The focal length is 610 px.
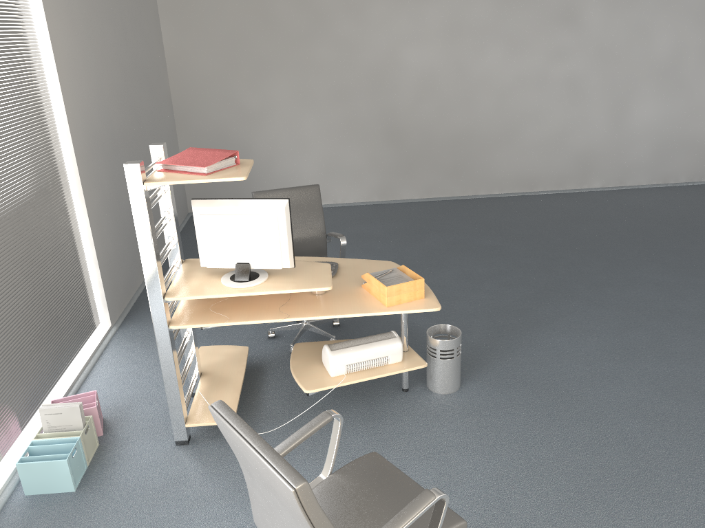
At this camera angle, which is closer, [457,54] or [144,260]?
[144,260]

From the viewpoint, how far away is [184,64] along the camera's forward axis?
6.93 metres

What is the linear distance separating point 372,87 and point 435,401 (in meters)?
4.56

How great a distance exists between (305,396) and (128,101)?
331cm

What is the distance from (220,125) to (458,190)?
301 centimetres

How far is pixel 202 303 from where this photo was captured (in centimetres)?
332

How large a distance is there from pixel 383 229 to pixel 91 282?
3.19 meters

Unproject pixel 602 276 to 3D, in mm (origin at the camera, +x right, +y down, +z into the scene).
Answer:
(2141, 109, 5222)

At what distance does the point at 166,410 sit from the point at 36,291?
1057 mm

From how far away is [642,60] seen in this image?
23.7ft

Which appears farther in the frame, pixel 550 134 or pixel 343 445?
pixel 550 134

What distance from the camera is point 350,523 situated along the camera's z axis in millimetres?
2083

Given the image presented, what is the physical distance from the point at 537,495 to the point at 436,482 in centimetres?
47

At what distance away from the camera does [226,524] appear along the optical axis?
2.80 metres

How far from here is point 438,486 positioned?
2.97 m

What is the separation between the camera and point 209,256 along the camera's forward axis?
3196mm

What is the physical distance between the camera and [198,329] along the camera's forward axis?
4645mm

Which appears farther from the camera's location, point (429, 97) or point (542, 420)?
point (429, 97)

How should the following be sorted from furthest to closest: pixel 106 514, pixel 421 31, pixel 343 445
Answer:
pixel 421 31 > pixel 343 445 > pixel 106 514

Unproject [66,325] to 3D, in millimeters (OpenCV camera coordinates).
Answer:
(-1893, 408, 4040)

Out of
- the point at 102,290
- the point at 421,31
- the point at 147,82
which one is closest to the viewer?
the point at 102,290

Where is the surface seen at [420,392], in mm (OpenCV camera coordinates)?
(414, 783, 3724)

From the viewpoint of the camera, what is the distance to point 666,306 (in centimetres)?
463
